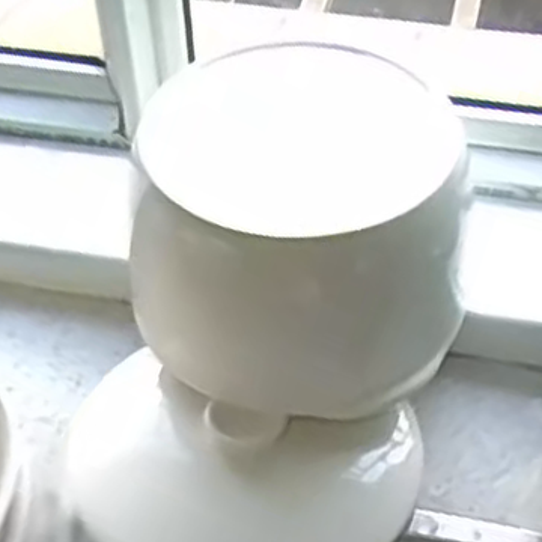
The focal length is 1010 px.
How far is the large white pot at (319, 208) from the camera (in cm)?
53.7
